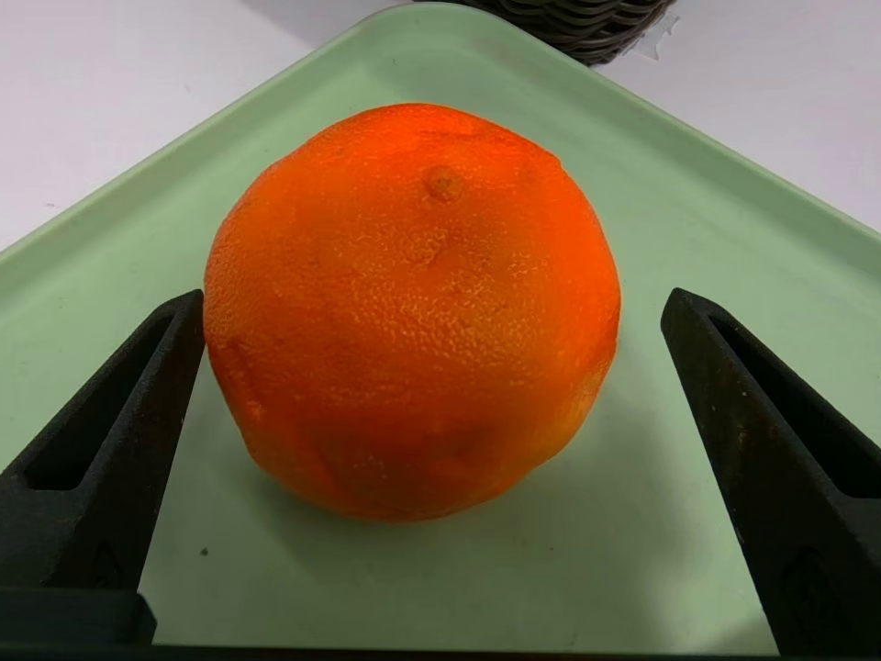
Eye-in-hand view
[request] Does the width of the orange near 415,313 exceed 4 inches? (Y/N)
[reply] N.
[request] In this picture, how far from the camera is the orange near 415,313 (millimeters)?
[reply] Roughly 83 millimeters.
